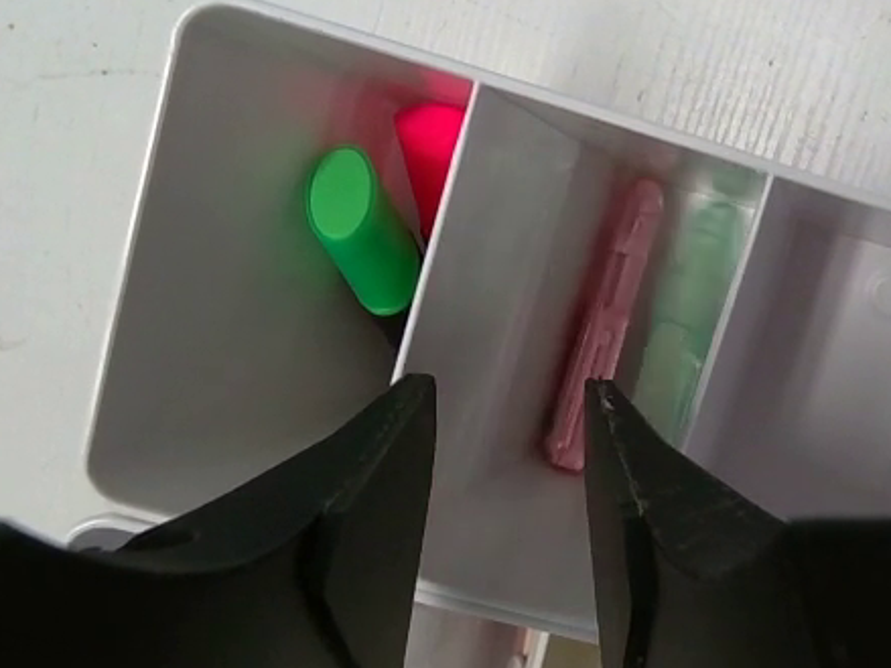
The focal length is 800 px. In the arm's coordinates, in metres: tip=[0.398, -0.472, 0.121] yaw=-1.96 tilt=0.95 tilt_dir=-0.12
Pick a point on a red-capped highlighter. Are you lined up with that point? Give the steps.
Red-capped highlighter: at (605, 317)
Where the gripper would land if lowered straight down: (623, 368)
Error right in the image ≈ -0.004 m
Error up in the image ≈ 0.015 m
Image right, in the arm's axes = (cos(yaw), sin(yaw)) = (cos(-1.96), sin(-1.96)) = (-0.379, -0.925)
Image up, in the arm's axes = (-sin(yaw), cos(yaw)) = (0.925, -0.379)
Move = error right × image right + error up × image up = -0.004 × (-0.379, -0.925) + 0.015 × (0.925, -0.379) = (0.015, -0.002) m
New position = tip + move = (0.398, -0.472) + (0.015, -0.002) = (0.413, -0.474) m
Distance to move = √(0.015² + (-0.002)²) = 0.015 m
Lined up (within 0.02 m)? 0.015 < 0.02, so yes
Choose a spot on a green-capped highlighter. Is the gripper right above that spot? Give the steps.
Green-capped highlighter: at (358, 226)
Where the gripper would land if lowered straight down: (623, 368)
Error right in the image ≈ -0.034 m
Error up in the image ≈ 0.033 m
Image right, in the arm's axes = (cos(yaw), sin(yaw)) = (cos(-1.96), sin(-1.96)) = (-0.379, -0.925)
Image up, in the arm's axes = (-sin(yaw), cos(yaw)) = (0.925, -0.379)
Move = error right × image right + error up × image up = -0.034 × (-0.379, -0.925) + 0.033 × (0.925, -0.379) = (0.043, 0.019) m
New position = tip + move = (0.398, -0.472) + (0.043, 0.019) = (0.441, -0.453) m
Distance to move = √(0.043² + 0.019²) = 0.047 m
Lined up (within 0.02 m)? 0.047 ≥ 0.02, so no
